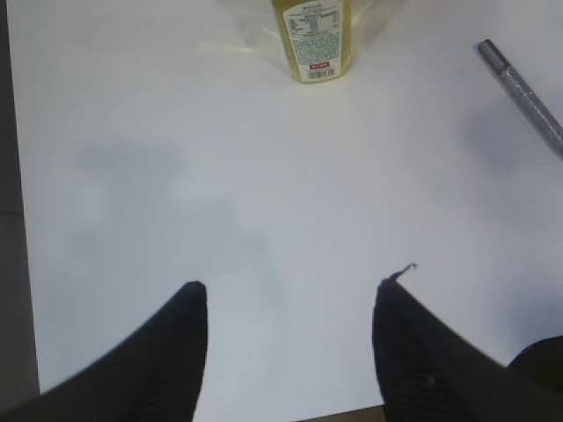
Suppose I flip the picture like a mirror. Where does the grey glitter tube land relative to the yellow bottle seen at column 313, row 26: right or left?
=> left
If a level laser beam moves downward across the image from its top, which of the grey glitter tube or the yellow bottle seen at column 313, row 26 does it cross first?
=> the yellow bottle
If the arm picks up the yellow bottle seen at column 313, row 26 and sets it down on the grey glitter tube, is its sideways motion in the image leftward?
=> no
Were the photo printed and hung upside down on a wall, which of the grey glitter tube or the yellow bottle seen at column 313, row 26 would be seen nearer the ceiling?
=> the grey glitter tube
